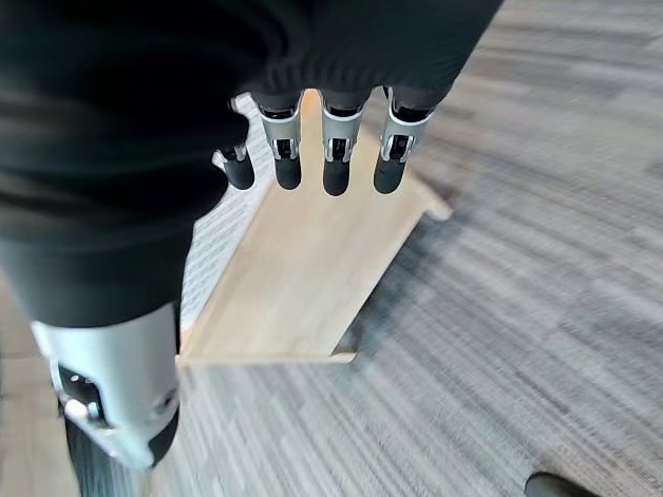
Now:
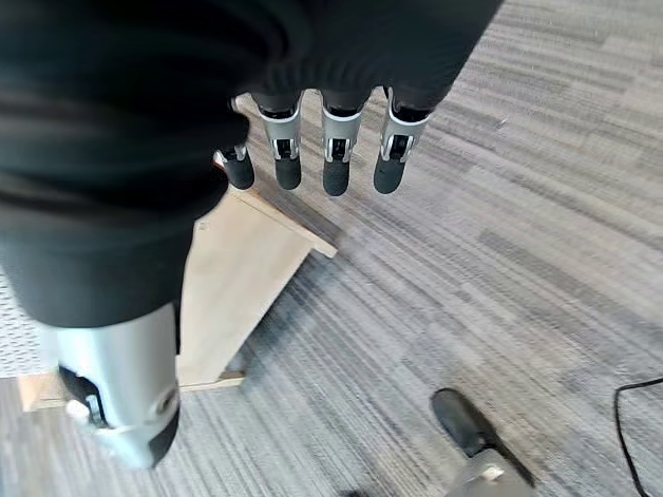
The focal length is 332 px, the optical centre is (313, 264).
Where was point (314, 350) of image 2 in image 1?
[437, 322]
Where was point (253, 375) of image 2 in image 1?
[367, 350]
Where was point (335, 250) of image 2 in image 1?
[450, 210]
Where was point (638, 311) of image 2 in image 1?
out of view
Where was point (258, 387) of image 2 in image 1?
[373, 364]
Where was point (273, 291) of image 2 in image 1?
[386, 259]
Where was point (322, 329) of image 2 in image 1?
[444, 299]
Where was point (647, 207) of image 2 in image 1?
out of view
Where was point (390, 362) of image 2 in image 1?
[542, 329]
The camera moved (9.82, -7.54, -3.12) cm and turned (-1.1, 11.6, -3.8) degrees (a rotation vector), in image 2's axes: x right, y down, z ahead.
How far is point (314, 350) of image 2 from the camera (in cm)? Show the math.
In image 1: (437, 322)
Lens distortion: small
Without the rotation = (437, 322) rotated by (1.1, -11.6, 3.8) degrees = (361, 318)
Disparity in x = 361 - 314 = 47 px
Pixels from centre = 361 - 313 = 48 px
Depth = (focal length * move right - pixels from centre * move ahead) / disparity = (332 * 9.82 - 48 * (-3.12)) / 47 = (3260.24 - (-149.76)) / 47 = 3410 / 47 = 72.6 cm
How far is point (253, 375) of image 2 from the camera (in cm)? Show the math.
In image 1: (367, 350)
Lens distortion: small
Without the rotation = (367, 350) rotated by (1.1, -11.6, 3.8) degrees = (294, 343)
Disparity in x = 294 - 253 = 41 px
Pixels from centre = 294 - 313 = -19 px
Depth = (focal length * move right - pixels from centre * move ahead) / disparity = (332 * 9.82 - (-19) * (-3.12)) / 41 = (3260.24 - 59.28) / 41 = 3200.96 / 41 = 78.1 cm
